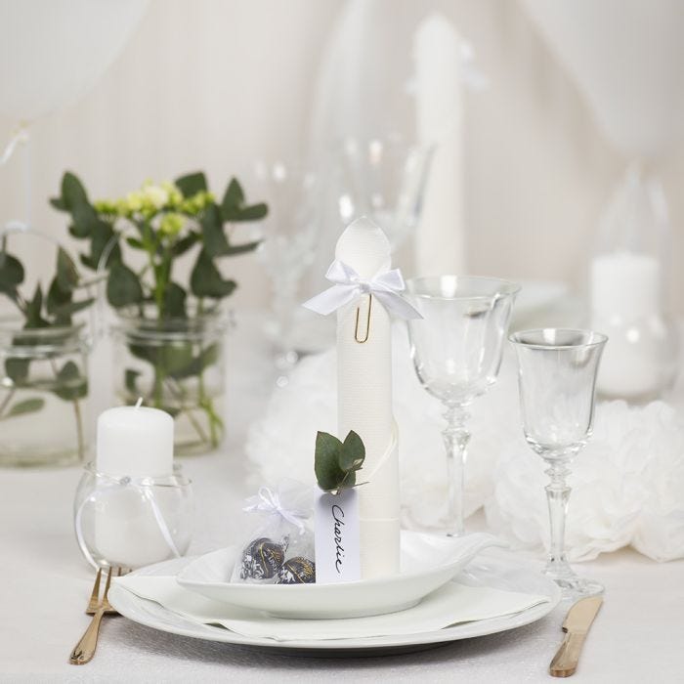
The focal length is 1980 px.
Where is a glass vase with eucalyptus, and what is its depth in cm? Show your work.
Position in the image: (167, 291)
Opposite edges: (149, 182), (192, 451)
Apparent span = sqrt((192 - 149)^2 + (451 - 182)^2) = 272 px
True span: about 22.9 cm
Depth = focal length * true span / apparent span = 1980 * 22.9 / 272 = 166.7 cm
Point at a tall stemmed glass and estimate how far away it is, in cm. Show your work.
Position in the image: (559, 422)
Opposite edges: (555, 328), (567, 598)
Apparent span = sqrt((567 - 555)^2 + (598 - 328)^2) = 270 px
True span: about 16.6 cm
Depth = focal length * true span / apparent span = 1980 * 16.6 / 270 = 121.7 cm
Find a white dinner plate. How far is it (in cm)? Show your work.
Position in the image: (477, 577)
Opposite edges: (125, 616), (559, 600)
Apparent span = sqrt((559 - 125)^2 + (616 - 600)^2) = 434 px
True span: about 25.3 cm
Depth = focal length * true span / apparent span = 1980 * 25.3 / 434 = 115.4 cm
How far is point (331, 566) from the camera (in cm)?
117.7
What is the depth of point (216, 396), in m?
1.681
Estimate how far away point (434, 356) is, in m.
1.286
